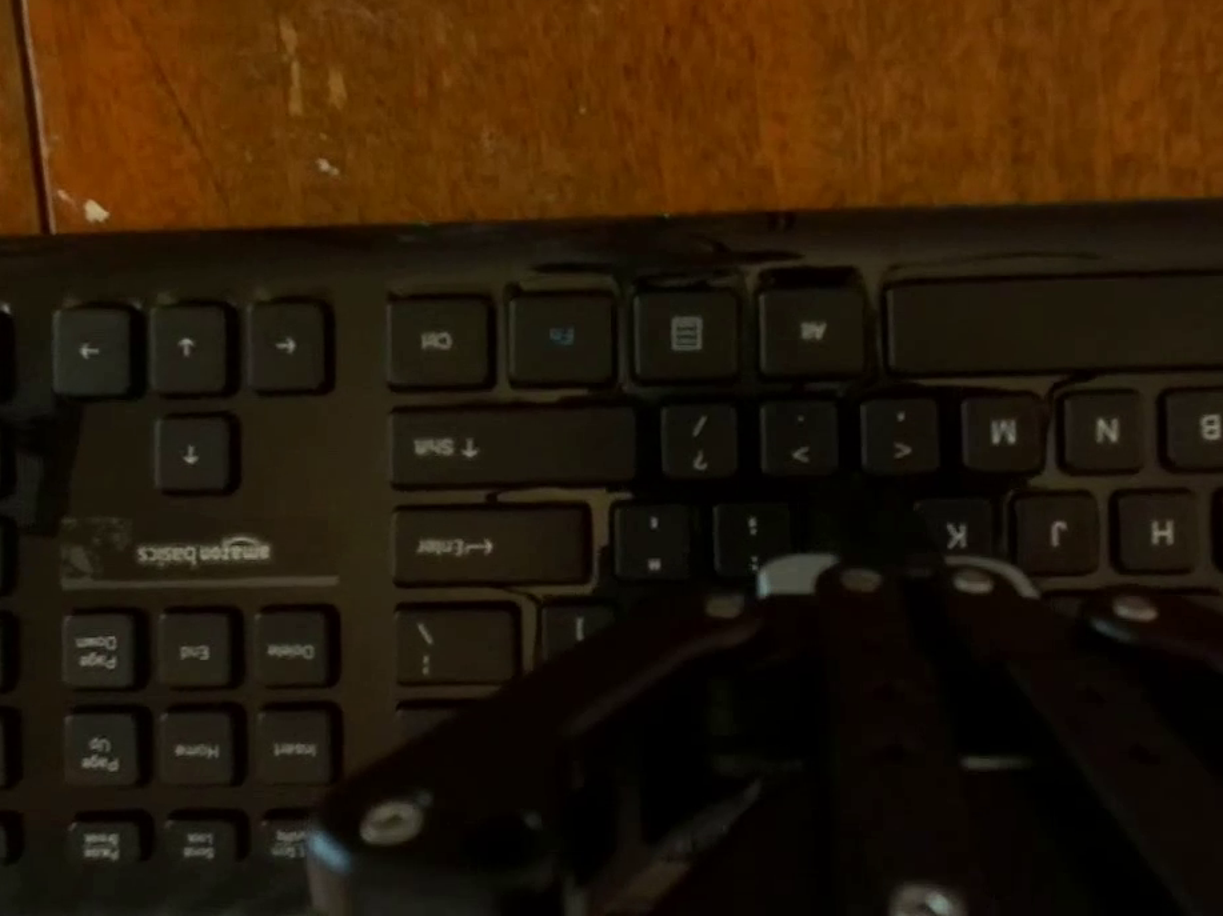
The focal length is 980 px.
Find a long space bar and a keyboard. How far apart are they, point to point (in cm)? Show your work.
Long space bar: at (1022, 324), depth ≈ 18.3 cm
Keyboard: at (263, 478), depth ≈ 19.0 cm
Gap in the image plane ≈ 14.7 cm
Depth gap = 19.0 − 18.3 = 0.7 cm
Distance = √(gap in the image plane² + depth gap²) = √(14.7² + 0.7²) = 14.7 cm
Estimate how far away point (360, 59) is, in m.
0.200
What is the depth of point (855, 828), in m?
0.077
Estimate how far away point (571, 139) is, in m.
0.200
